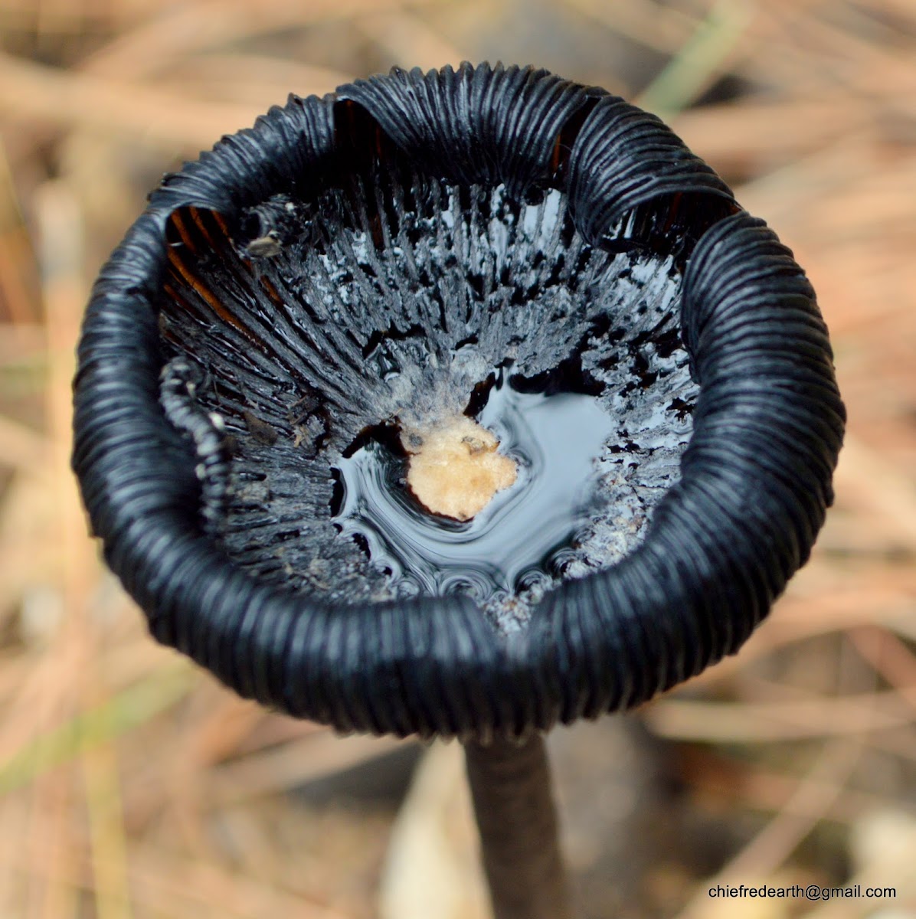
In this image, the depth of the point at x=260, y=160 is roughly 0.104 m.
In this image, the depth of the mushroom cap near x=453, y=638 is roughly 0.087 m.
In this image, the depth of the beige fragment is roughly 0.109 m.
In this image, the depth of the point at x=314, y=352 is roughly 0.112 m.
